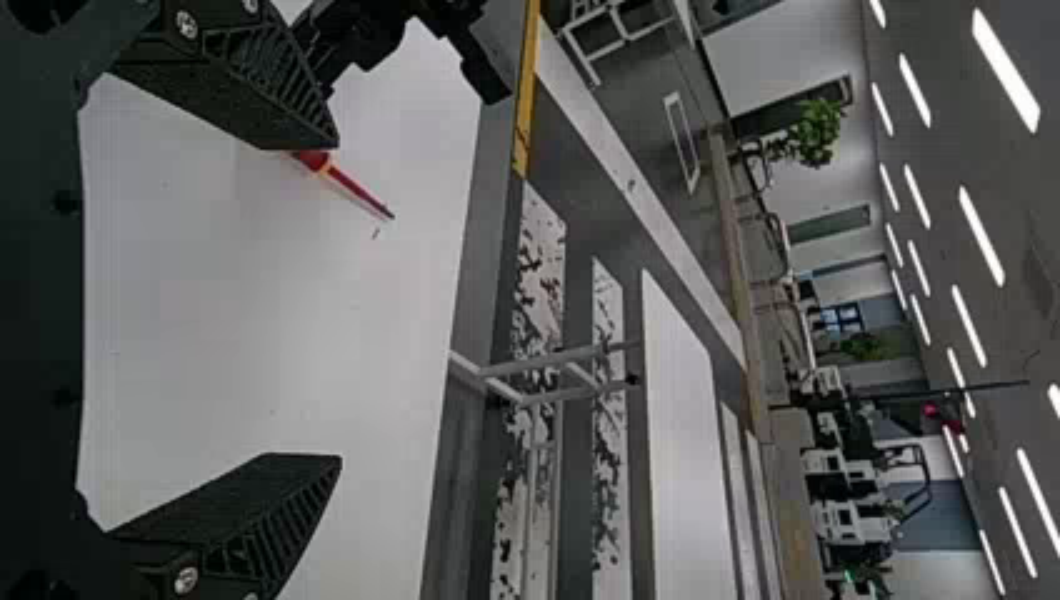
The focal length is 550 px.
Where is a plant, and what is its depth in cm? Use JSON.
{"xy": [801, 146], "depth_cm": 801.5}
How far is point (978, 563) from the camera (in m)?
8.747
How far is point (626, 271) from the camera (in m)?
3.552
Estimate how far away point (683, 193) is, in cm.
567.1
